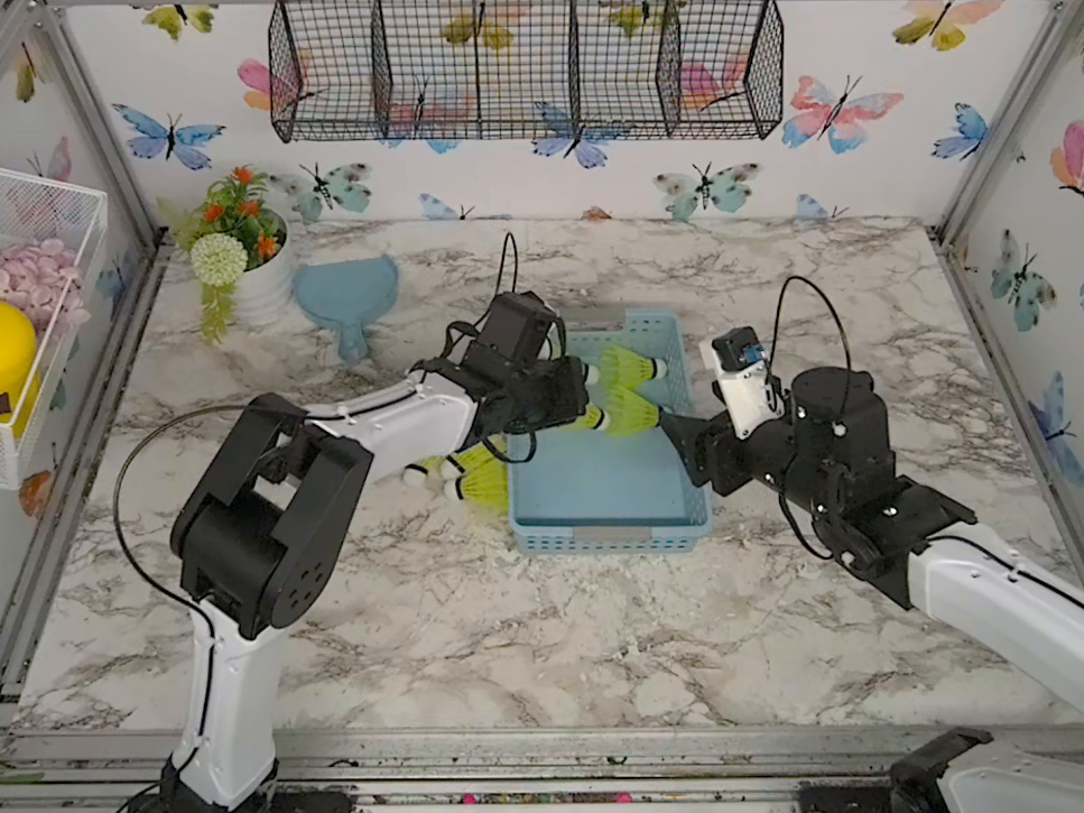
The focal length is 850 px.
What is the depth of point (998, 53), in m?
1.043
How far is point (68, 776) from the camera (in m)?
0.813
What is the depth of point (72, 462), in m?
1.053
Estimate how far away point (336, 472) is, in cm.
53.3
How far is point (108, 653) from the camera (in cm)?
85.9
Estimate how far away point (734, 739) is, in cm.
82.2
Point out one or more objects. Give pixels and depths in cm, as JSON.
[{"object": "white pot with artificial plant", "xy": [235, 243], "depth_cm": 101.5}, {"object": "pink flower bundle", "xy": [45, 277], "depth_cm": 70.5}]
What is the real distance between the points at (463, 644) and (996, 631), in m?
0.506
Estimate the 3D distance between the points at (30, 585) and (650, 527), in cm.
69.6
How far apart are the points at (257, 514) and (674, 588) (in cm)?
51.4
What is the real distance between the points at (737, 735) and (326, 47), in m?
0.863
